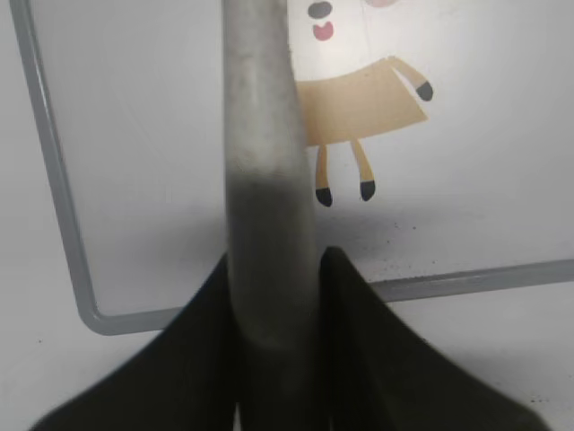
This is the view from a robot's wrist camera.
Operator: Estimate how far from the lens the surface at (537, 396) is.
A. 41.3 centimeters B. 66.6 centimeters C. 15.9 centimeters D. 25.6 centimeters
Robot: C
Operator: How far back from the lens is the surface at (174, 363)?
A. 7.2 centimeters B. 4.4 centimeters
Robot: A
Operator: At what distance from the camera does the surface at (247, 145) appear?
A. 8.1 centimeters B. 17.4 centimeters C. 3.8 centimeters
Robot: A
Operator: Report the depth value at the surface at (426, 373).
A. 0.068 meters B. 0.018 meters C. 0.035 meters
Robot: A
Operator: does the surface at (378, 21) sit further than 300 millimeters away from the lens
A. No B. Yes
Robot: A
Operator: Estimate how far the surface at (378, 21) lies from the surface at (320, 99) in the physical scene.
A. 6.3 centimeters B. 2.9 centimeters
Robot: B
